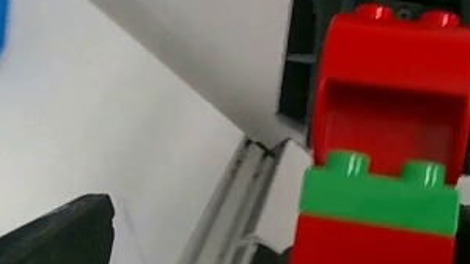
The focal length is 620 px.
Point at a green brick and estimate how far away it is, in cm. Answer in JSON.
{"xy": [343, 190], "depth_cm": 12.5}
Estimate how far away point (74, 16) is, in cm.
72.3
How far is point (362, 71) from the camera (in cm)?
13.0
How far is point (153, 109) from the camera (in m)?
0.729
